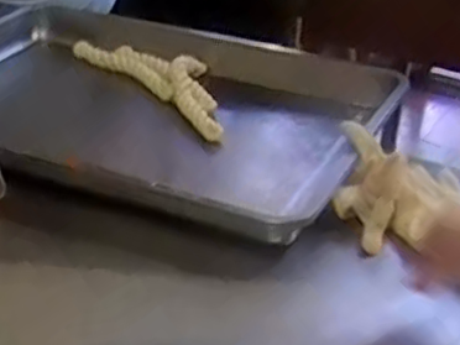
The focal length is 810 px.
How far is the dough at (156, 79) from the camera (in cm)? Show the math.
Edge pixels: (75, 42), (223, 138)
Real size ≈ 22.8 cm
Size in pixels = √((223 − 75)² + (138 − 42)²) = 176 px
Depth = focal length × real size ÷ size in pixels = 810 × 22.8 ÷ 176 = 104.9 cm
